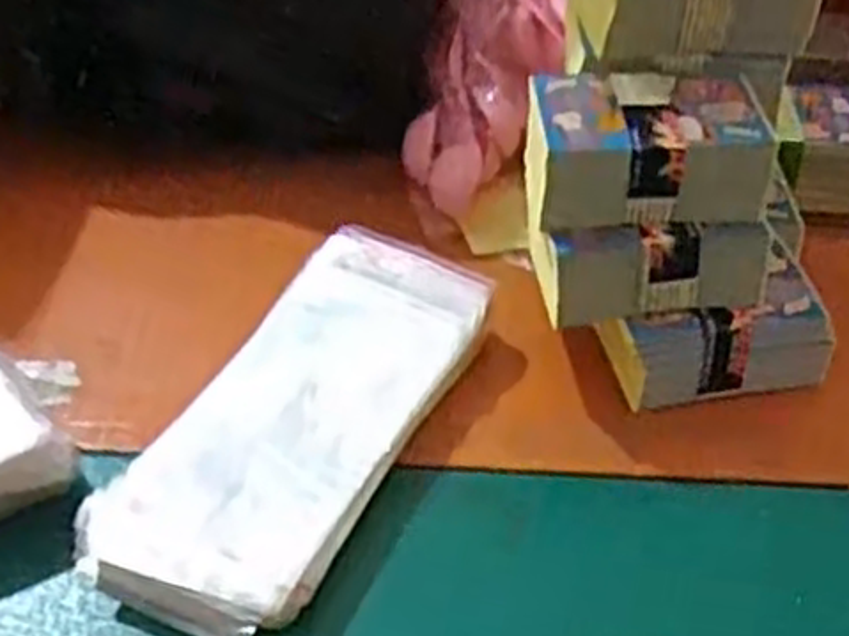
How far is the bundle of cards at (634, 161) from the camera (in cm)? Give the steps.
Endpoints: (523, 155), (776, 145)
Real span ≈ 10.4 cm
Span in pixels = √((776 - 523)² + (155 - 145)²) = 253 px
Focal length ≈ 1190 px
Distance = focal length · real span / span in pixels = 1190 · 10.4 / 253 = 48.9 cm
